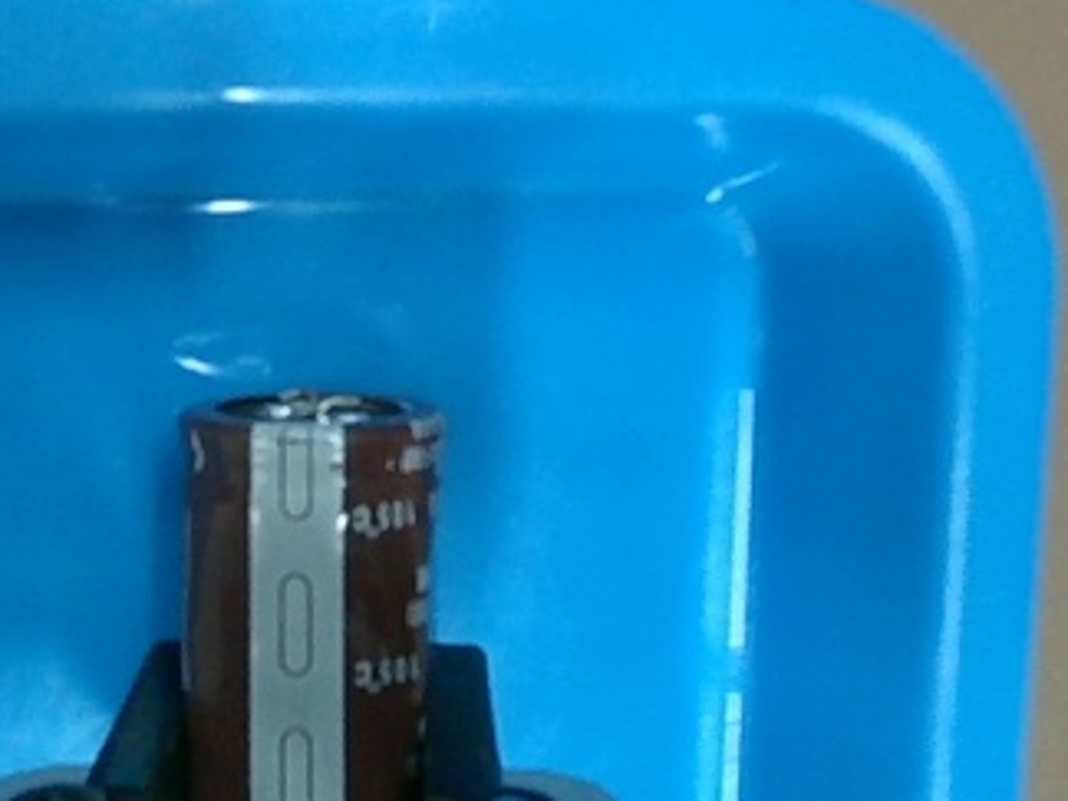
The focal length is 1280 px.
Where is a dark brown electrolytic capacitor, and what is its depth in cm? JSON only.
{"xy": [311, 482], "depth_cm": 13.2}
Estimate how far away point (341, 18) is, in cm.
12.5
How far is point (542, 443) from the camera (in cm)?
17.0
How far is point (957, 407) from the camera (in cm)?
15.2
